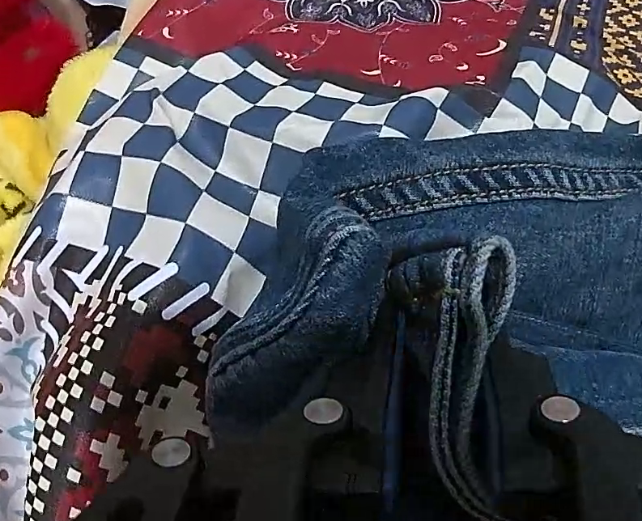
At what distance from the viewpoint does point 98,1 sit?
32.3cm

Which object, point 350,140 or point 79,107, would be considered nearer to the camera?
point 350,140

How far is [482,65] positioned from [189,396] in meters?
0.15

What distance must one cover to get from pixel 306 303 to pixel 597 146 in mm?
93

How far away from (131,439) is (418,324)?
7.7 cm

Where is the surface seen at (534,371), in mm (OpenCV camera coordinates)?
(39, 22, 86)

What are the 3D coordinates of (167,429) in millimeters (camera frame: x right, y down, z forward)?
(-41, 44, 119)

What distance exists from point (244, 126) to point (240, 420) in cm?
8.4

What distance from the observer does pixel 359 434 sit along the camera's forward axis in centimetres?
7.9

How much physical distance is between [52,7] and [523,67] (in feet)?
1.00

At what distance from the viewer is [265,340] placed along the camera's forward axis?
10.5 centimetres

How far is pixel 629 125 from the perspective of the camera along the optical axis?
14.9 cm

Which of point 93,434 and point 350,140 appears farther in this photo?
point 350,140

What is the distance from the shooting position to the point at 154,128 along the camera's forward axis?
0.468 feet

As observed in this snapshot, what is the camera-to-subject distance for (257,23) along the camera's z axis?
197 mm

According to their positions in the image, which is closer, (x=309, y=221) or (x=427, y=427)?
(x=427, y=427)

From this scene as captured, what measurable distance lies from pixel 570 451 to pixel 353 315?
51 mm

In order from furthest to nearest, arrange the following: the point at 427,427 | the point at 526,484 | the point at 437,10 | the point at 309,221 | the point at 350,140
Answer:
the point at 437,10 > the point at 350,140 > the point at 309,221 > the point at 427,427 > the point at 526,484

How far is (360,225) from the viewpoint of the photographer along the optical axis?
0.11 m

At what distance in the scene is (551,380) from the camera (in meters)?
0.08

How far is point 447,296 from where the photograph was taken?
0.308ft

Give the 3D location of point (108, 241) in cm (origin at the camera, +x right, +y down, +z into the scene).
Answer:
(-5.9, -0.3, 13.0)

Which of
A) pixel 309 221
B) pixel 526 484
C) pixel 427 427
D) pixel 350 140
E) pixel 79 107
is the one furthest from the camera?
pixel 79 107
